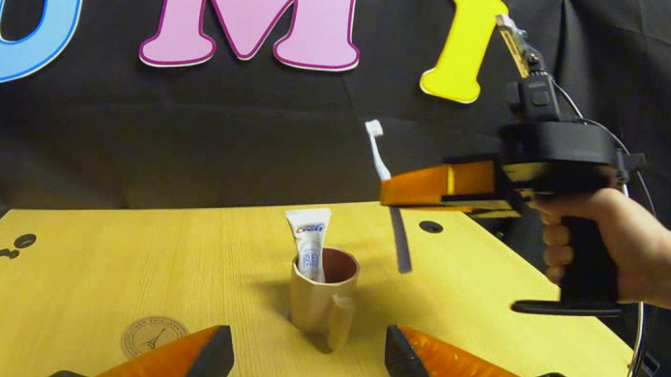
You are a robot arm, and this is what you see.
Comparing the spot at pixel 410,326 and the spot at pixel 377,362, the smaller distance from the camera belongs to the spot at pixel 377,362.
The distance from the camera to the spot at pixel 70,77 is 330 mm.
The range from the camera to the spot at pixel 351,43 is 480 mm.
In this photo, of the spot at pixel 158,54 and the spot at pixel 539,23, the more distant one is the spot at pixel 539,23.
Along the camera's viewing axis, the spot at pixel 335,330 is 291 mm out.
